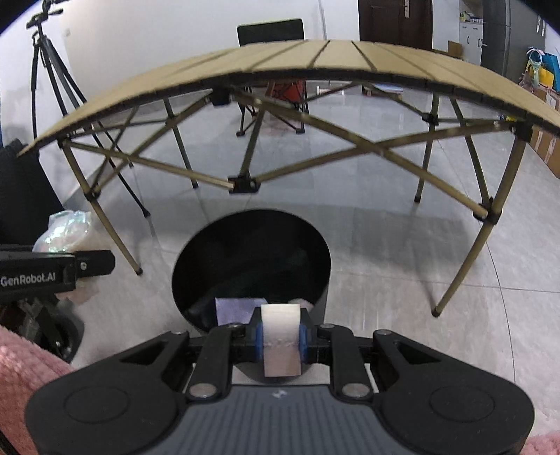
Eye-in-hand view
Query: From the camera, how far is the spot at <308, 83>? Answer in a sentence.
Result: The camera is 63.0 in from the spot at <308, 83>.
Query: From the camera, how far is the spot at <448, 111>? Answer in a sentence.
Result: The camera is 56.3 in from the spot at <448, 111>.
Query: From the camera, how far is the spot at <136, 109>? Answer in a sentence.
Result: The camera is 22.4 in from the spot at <136, 109>.
Query: From the camera, how far is the spot at <371, 137>? Answer in a sentence.
Result: The camera is 44.3 in from the spot at <371, 137>.
Query: From the camera, how far is the spot at <469, 99>? Answer in a sentence.
Result: The camera is 6.4 in from the spot at <469, 99>.
Query: From the camera, how far is the spot at <485, 300>? Answer in a sentence.
Result: The camera is 20.7 in from the spot at <485, 300>.
Query: how far away is the spot at <262, 130> from the camera in this shot
Tell me briefly.
Result: Looks like 50.0 in.
